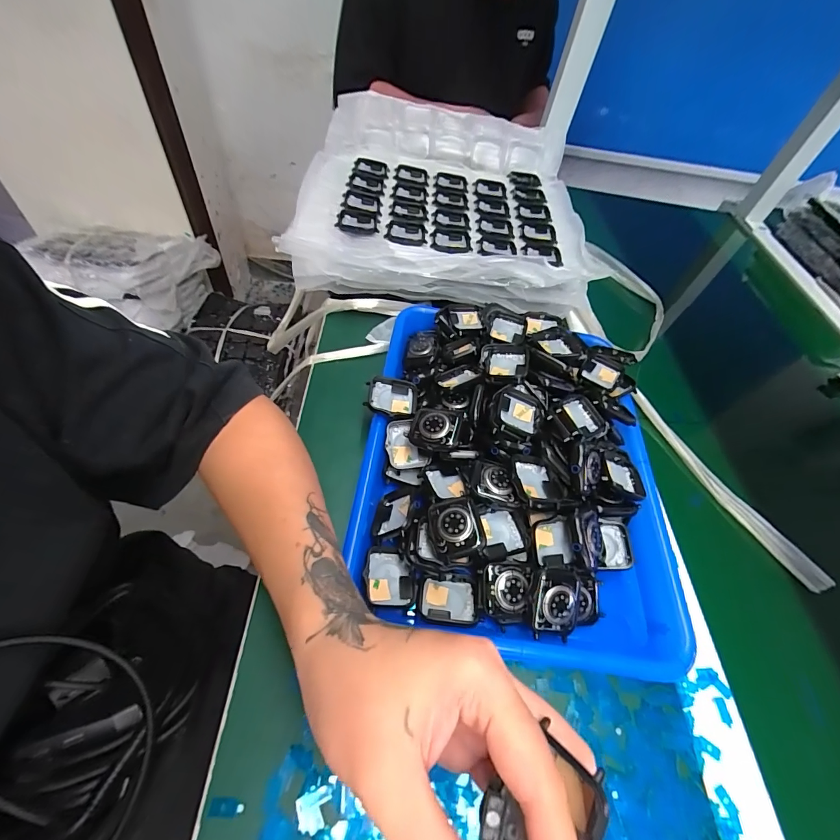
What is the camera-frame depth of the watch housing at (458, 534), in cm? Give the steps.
Opposite edges: (445, 501), (460, 559)
True span across the line of sight ~ 4.3 cm
Apparent span = sqrt((460 - 445)**2 + (559 - 501)**2) = 60 px
Focal length ~ 390 px
Distance from the camera = focal length * true span / apparent span = 390 * 4.3 / 60 = 27.9 cm
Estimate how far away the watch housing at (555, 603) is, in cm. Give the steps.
Opposite edges: (562, 568), (562, 638)
True span across the line of sight ~ 4.7 cm
Apparent span = 638 - 568 = 70 px
Distance from the camera = focal length * true span / apparent span = 390 * 4.7 / 70 = 26.2 cm
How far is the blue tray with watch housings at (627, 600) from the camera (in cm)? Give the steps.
Opposite edges: (341, 550), (694, 633)
True span across the line of sight ~ 32.0 cm
Apparent span = sqrt((694 - 341)**2 + (633 - 550)**2) = 363 px
Distance from the camera = focal length * true span / apparent span = 390 * 32.0 / 363 = 34.4 cm
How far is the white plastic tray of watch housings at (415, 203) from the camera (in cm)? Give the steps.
Opposite edges: (276, 240), (591, 269)
True span across the line of sight ~ 43.4 cm
Apparent span = sqrt((591 - 276)**2 + (269 - 240)**2) = 316 px
Distance from the camera = focal length * true span / apparent span = 390 * 43.4 / 316 = 53.6 cm
